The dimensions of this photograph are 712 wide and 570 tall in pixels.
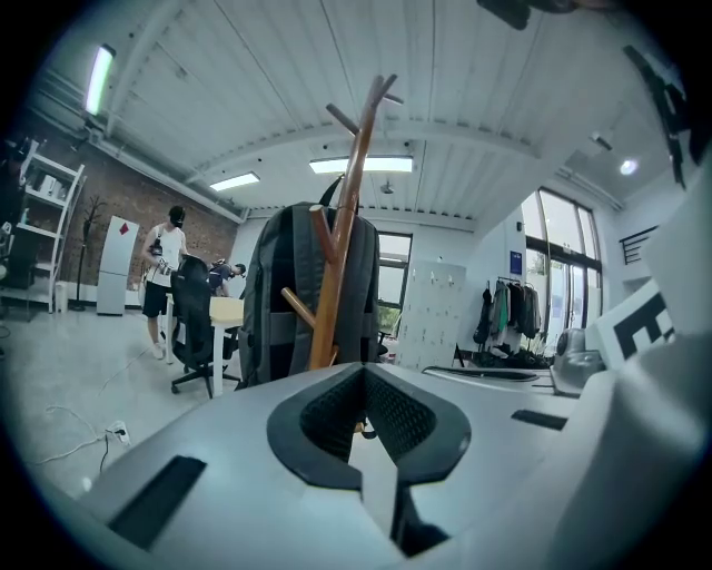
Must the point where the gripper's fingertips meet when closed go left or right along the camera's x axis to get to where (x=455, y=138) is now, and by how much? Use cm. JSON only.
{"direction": "right", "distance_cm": 91.4}

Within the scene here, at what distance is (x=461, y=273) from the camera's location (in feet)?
7.72

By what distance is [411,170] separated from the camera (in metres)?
1.55

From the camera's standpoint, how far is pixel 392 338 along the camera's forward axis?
2877 mm

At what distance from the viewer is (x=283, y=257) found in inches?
10.68

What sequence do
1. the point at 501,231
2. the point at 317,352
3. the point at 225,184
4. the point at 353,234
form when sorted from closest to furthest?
the point at 317,352, the point at 353,234, the point at 225,184, the point at 501,231

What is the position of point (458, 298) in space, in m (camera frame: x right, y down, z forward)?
(1.535, 0.243, 2.318)

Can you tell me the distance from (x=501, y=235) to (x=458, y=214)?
1028mm

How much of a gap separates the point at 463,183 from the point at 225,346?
3.31 meters

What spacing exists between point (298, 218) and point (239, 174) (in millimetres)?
3519

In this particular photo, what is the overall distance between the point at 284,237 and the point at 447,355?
272.0 centimetres

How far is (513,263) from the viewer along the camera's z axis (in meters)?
2.55

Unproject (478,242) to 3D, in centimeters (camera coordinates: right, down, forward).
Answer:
(233.8, -79.2, 278.3)

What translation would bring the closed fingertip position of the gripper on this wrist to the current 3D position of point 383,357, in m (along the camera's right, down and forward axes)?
(0.411, 1.196, 2.519)

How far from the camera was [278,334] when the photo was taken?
0.27 m

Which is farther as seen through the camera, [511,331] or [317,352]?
[511,331]

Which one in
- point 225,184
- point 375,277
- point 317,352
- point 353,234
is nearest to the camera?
point 317,352

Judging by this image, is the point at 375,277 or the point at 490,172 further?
the point at 490,172

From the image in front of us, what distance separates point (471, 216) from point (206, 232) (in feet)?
19.17

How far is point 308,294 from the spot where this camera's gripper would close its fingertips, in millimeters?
199

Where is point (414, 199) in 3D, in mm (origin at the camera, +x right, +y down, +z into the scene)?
(977, -1445, 2650)

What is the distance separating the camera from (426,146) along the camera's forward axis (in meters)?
1.52

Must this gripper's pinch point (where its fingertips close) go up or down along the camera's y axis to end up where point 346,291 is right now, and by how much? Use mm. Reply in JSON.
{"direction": "up", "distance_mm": 38}

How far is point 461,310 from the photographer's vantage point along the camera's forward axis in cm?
229.0

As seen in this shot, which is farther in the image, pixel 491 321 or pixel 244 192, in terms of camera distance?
pixel 244 192

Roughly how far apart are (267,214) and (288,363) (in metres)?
4.56

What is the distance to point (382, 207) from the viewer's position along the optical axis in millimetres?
3138
